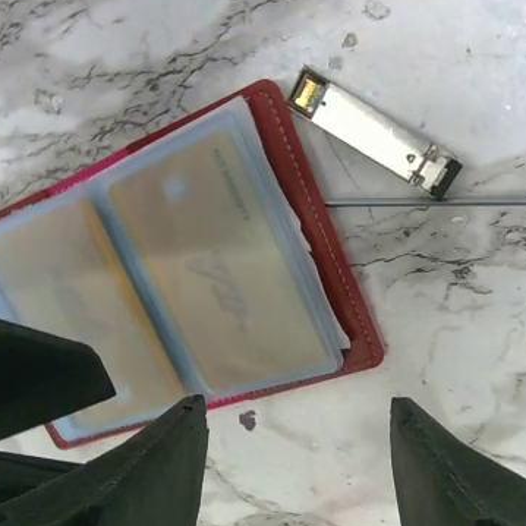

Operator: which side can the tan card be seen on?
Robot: Left.
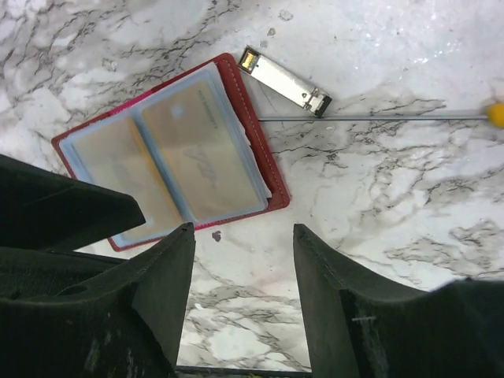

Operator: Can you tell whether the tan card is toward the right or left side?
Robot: Left.
